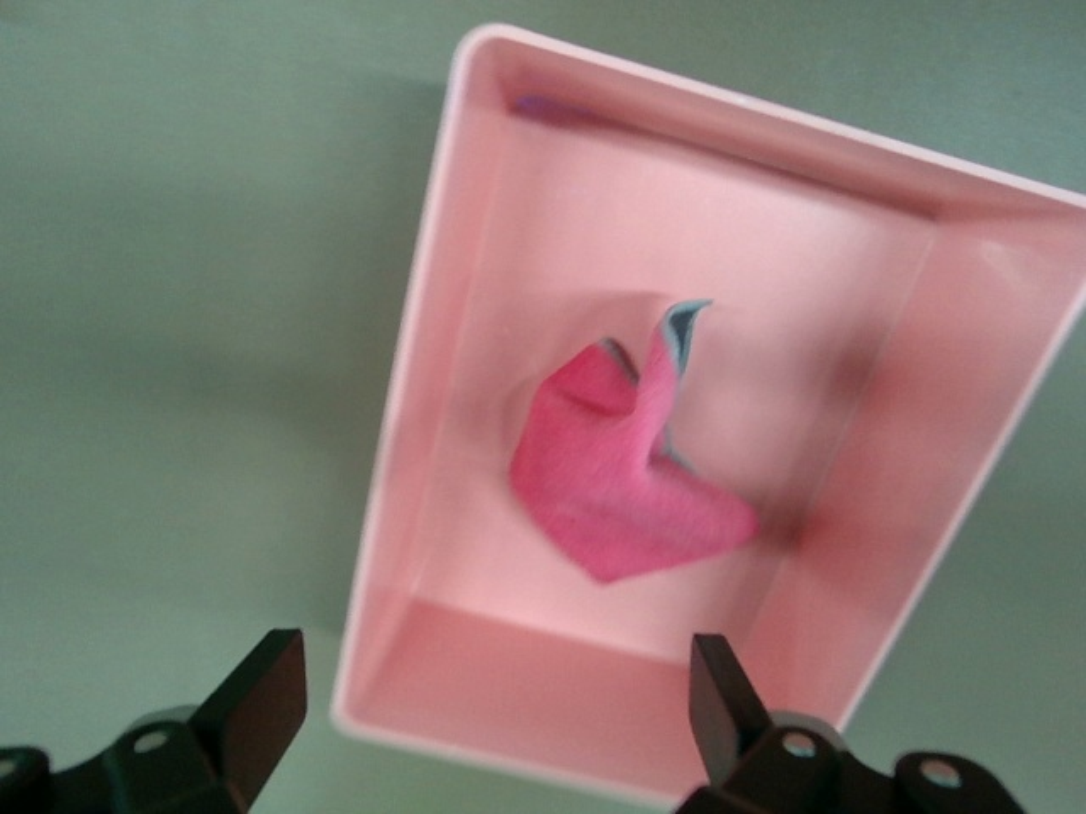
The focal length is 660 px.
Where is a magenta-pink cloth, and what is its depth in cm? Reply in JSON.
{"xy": [598, 475], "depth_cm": 29.7}
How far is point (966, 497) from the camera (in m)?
0.266
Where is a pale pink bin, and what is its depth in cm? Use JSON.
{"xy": [895, 284], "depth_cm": 33.5}
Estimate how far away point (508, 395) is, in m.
0.366
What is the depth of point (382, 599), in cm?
35.0
